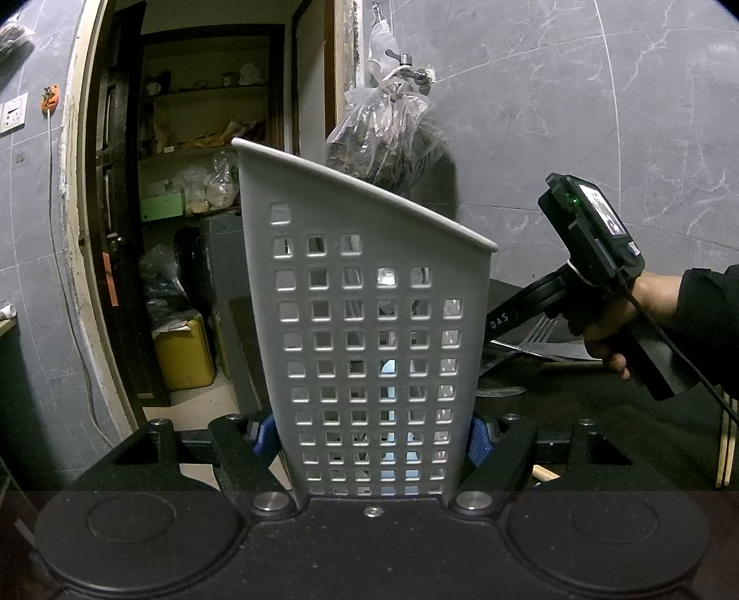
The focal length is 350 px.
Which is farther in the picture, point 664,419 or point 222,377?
point 222,377

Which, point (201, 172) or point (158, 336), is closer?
point (158, 336)

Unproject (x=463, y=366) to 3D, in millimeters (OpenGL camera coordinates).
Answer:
(26, -13, -98)

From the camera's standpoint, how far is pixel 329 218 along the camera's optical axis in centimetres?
8.4

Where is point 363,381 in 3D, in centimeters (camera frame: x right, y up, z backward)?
(-0.3, -1.7, -10.1)

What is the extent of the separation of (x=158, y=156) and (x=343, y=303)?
6.807 ft

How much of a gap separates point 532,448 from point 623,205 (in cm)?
47.6

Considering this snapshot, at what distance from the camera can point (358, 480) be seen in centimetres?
11.4

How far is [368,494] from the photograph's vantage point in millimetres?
113

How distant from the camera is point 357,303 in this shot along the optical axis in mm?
92

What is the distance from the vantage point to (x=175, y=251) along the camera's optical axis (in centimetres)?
158.0

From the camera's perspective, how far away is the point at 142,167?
1474 millimetres

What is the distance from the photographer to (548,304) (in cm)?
21.8

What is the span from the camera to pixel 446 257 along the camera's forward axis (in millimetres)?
88

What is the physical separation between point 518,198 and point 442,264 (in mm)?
561

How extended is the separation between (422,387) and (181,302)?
172.2 cm

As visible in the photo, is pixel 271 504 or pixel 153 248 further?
pixel 153 248

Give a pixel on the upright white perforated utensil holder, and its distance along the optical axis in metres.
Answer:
(370,323), 0.094 metres
